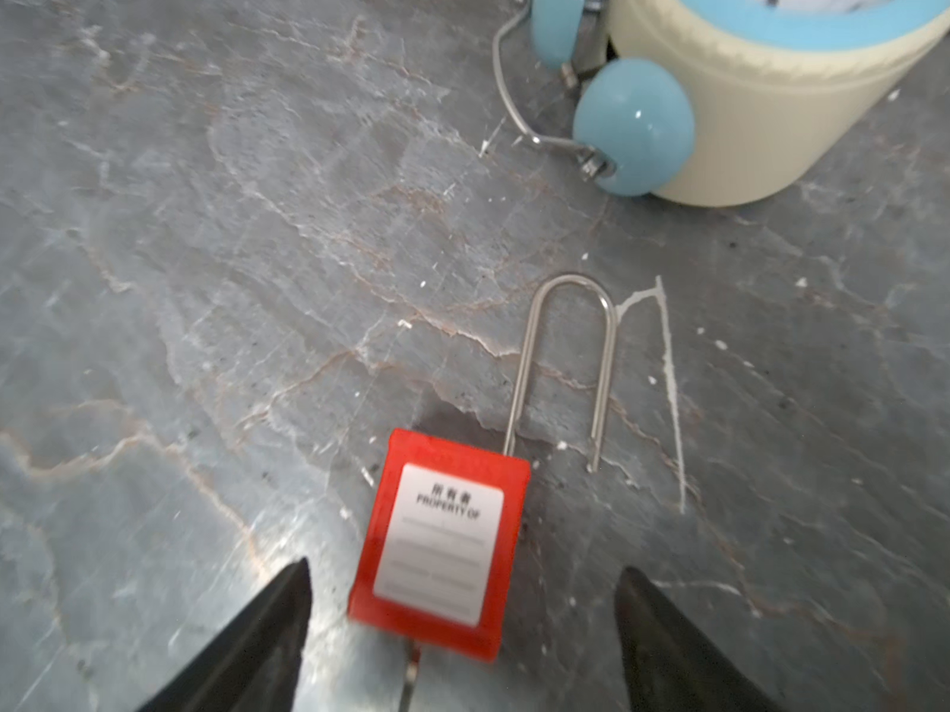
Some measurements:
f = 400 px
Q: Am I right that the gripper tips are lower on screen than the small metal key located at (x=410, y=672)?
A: No.
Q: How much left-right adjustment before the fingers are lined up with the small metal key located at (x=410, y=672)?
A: Roughly 1.4 cm to the left for the small metal key located at (x=410, y=672).
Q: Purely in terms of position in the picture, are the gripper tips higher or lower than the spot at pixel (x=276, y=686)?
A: The gripper tips are higher in the picture.
